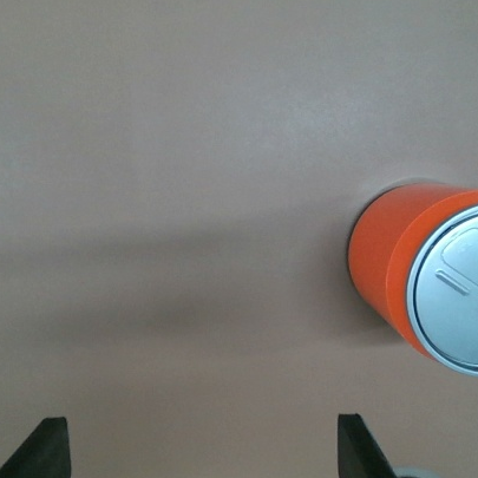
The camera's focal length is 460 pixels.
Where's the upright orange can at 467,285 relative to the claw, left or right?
right
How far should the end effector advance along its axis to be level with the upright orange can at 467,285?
about 245mm
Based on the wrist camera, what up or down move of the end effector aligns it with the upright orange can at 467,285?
up by 5mm
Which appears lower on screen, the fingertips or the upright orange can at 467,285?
the fingertips
